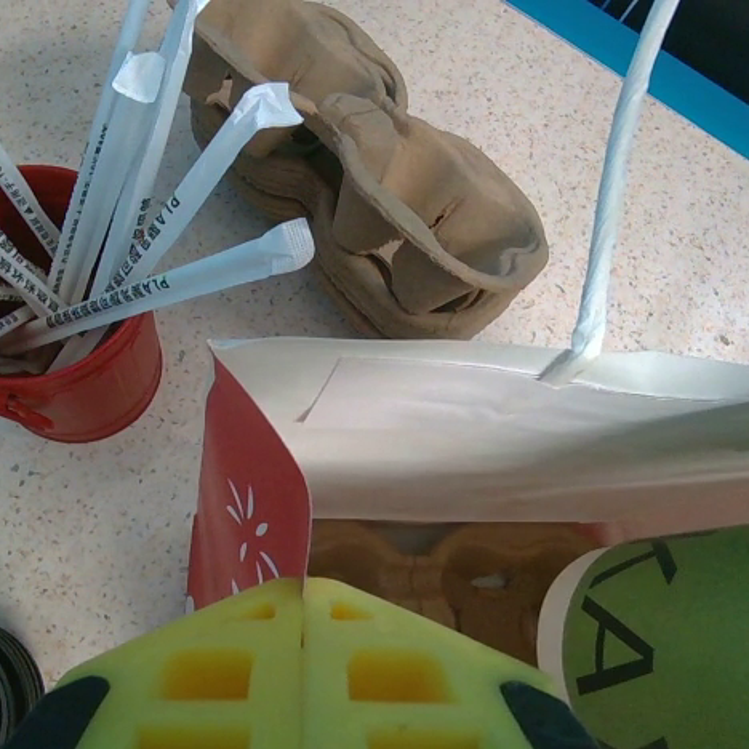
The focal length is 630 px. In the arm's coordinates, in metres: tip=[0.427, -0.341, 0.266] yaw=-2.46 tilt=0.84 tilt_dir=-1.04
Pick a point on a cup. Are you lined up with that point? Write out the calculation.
Cup: at (79, 404)
Going straight down, the gripper lands at: (228, 613)
Error right in the image ≈ -0.073 m
Error up in the image ≈ 0.086 m
Image right, in the arm's axes = (cos(yaw), sin(yaw)) = (cos(-2.46), sin(-2.46)) = (-0.777, -0.630)
Image up, in the arm's axes = (-sin(yaw), cos(yaw)) = (0.630, -0.777)
Move = error right × image right + error up × image up = -0.073 × (-0.777, -0.630) + 0.086 × (0.630, -0.777) = (0.111, -0.021) m
Goal = tip + move = (0.427, -0.341) + (0.111, -0.021) = (0.538, -0.362) m
Distance to move = √(0.111² + (-0.021)²) = 0.113 m
Lined up (within 0.02 m)? 0.113 ≥ 0.02, so no
